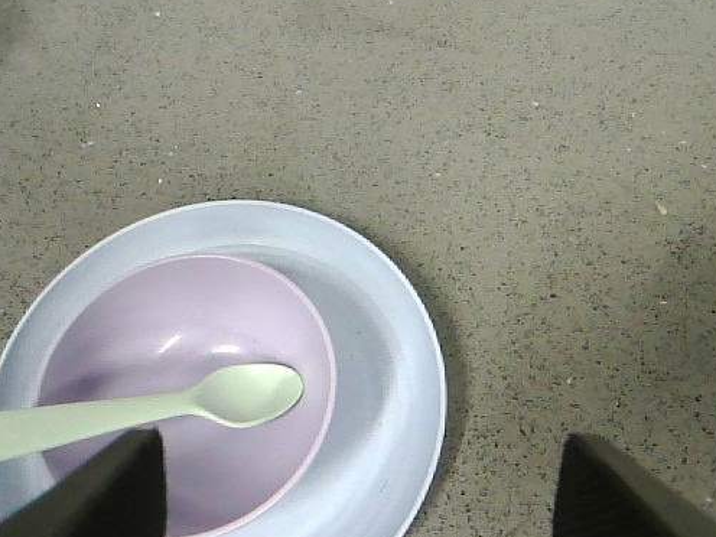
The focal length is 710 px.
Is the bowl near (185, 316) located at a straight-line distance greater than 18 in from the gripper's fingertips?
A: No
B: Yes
A
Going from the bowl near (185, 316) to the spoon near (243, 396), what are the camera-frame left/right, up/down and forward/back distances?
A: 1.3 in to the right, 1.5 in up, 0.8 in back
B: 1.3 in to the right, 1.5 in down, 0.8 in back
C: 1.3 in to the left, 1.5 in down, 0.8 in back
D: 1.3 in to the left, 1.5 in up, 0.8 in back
B
